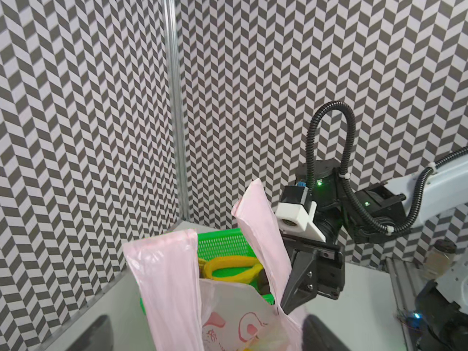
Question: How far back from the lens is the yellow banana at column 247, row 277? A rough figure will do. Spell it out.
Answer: Sixty-five centimetres

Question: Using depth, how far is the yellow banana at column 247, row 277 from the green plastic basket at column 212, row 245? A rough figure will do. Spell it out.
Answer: Thirteen centimetres

